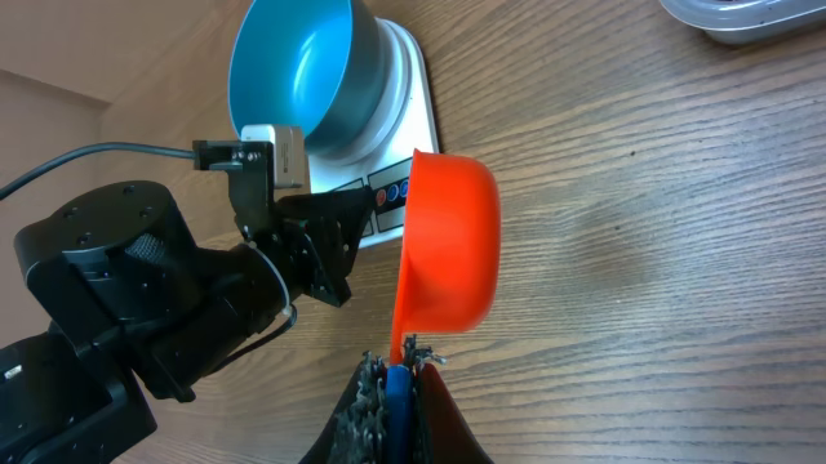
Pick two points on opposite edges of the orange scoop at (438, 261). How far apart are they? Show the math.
Physical size ≈ 2.7 cm
Opposite edges: (402, 257), (497, 268)
Size in the image = √((497 − 402)² + (268 − 257)²) = 96 px
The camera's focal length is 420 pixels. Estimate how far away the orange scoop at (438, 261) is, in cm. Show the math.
Distance from the camera = focal length × physical size / size in the image = 420 × 2.7 / 96 = 11.8 cm
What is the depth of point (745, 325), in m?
0.238
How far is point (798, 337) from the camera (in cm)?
22.4
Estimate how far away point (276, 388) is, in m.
0.479
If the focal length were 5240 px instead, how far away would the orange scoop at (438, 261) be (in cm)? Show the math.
Distance from the camera = focal length × physical size / size in the image = 5240 × 2.7 / 96 = 147.4 cm
